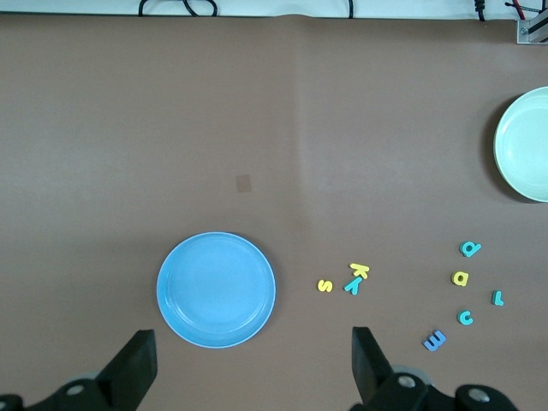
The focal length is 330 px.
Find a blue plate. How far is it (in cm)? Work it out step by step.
Location: (216, 288)
Edge pixels: (156, 290), (276, 290)
Size in pixels = 276 - 156 = 120 px
True size ≈ 20.1 cm
Distance from the camera = focal length × true size / size in pixels = 330 × 20.1 / 120 = 55.3 cm
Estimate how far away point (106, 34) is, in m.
0.558
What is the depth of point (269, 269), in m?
0.557
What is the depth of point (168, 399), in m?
0.583
